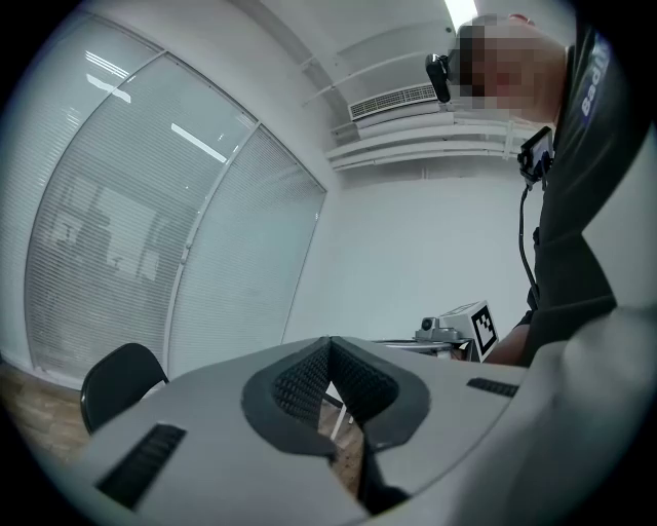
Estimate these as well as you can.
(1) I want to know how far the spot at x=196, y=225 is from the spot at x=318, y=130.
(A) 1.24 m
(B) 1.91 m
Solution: B
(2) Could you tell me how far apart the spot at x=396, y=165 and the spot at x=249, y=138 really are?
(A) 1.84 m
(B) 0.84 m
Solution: A
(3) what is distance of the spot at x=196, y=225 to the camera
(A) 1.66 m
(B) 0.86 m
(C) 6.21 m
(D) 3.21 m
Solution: B
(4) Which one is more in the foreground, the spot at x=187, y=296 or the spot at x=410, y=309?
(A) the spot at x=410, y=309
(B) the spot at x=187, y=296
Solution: B
